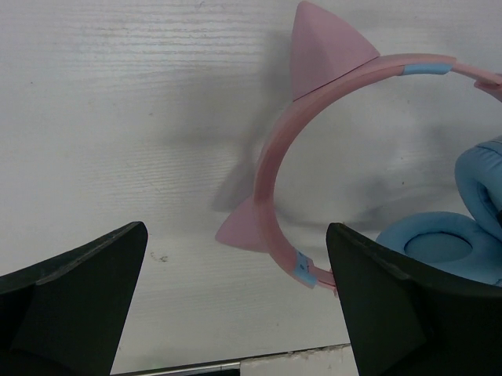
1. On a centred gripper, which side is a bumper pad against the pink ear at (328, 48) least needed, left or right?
Left
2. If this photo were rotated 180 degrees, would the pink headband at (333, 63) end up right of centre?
No
